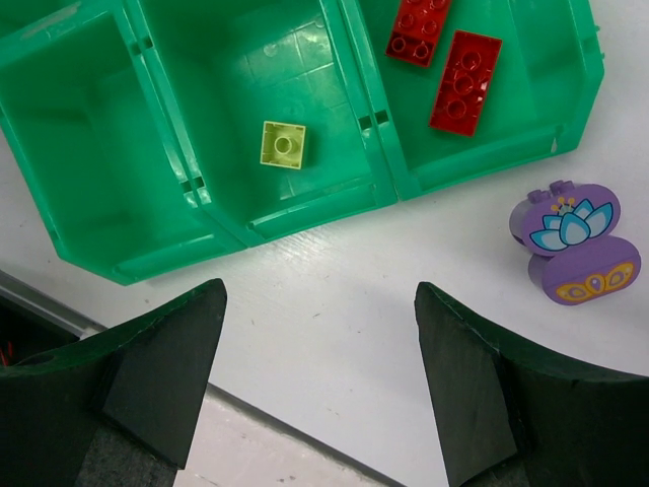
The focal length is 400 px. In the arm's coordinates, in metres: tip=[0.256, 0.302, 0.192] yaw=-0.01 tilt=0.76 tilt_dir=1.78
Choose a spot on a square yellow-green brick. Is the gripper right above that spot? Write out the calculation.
Square yellow-green brick: pixel (283, 144)
Going straight down, the gripper lands at: (372, 234)
Offset right in the image ≈ -0.066 m
Offset up in the image ≈ 0.070 m
Image right, in the arm's axes = (cos(yaw), sin(yaw)) = (cos(-0.01), sin(-0.01)) = (1.000, -0.010)
Image up, in the arm's axes = (-sin(yaw), cos(yaw)) = (0.010, 1.000)
Move = offset right × image right + offset up × image up = -0.066 × (1.000, -0.010) + 0.070 × (0.010, 1.000) = (-0.065, 0.071) m
Target = tip + move = (0.256, 0.302) + (-0.065, 0.071) = (0.191, 0.373) m
Distance to move = √((-0.065)² + 0.071²) = 0.096 m
Lined up (within 0.02 m)? 0.096 ≥ 0.02, so no
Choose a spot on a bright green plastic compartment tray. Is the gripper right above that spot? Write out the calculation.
Bright green plastic compartment tray: pixel (371, 123)
Going straight down, the gripper lands at: (372, 234)
Offset right in the image ≈ 0.008 m
Offset up in the image ≈ 0.075 m
Image right, in the arm's axes = (cos(yaw), sin(yaw)) = (cos(-0.01), sin(-0.01)) = (1.000, -0.010)
Image up, in the arm's axes = (-sin(yaw), cos(yaw)) = (0.010, 1.000)
Move = offset right × image right + offset up × image up = 0.008 × (1.000, -0.010) + 0.075 × (0.010, 1.000) = (0.009, 0.075) m
Target = tip + move = (0.256, 0.302) + (0.009, 0.075) = (0.265, 0.377) m
Distance to move = √(0.009² + 0.075²) = 0.076 m
Lined up (within 0.02 m)? 0.076 ≥ 0.02, so no
